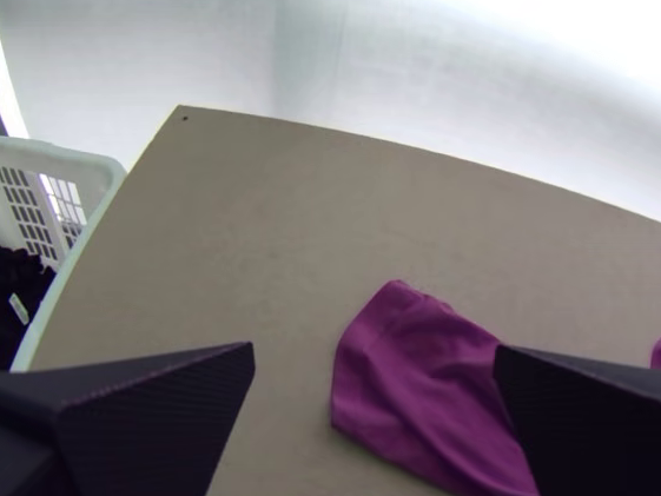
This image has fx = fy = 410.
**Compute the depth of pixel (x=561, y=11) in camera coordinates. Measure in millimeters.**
Somewhere near 362 mm.

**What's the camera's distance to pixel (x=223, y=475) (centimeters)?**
It's 24.8 cm away.

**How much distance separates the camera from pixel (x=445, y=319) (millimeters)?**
That's 311 mm.

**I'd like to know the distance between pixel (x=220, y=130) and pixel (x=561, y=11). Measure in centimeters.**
Looks like 43.2 cm.

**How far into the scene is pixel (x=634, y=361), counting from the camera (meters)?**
Somewhere near 0.325 m.

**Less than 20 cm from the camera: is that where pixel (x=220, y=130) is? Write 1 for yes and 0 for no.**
0

